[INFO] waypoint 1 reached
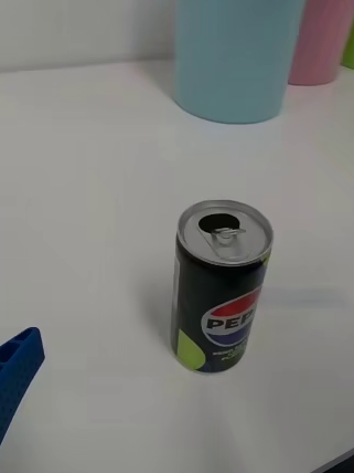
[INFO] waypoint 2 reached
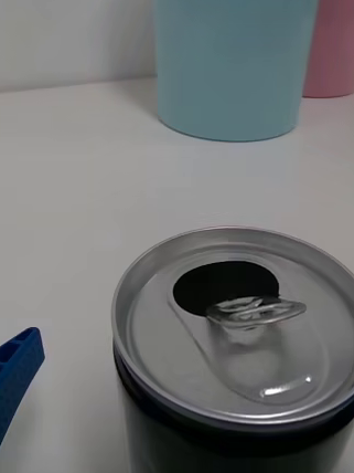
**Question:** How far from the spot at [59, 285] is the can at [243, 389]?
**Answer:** 18.9 centimetres

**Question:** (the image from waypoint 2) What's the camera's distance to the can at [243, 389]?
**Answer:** 7.4 centimetres

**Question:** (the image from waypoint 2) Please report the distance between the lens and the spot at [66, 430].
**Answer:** 17.7 centimetres

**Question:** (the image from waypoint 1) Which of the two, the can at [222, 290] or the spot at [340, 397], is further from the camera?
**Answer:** the spot at [340, 397]

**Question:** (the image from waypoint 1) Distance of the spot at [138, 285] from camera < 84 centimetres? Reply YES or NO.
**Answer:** YES

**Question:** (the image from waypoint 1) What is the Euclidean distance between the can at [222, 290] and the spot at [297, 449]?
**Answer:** 10.7 centimetres

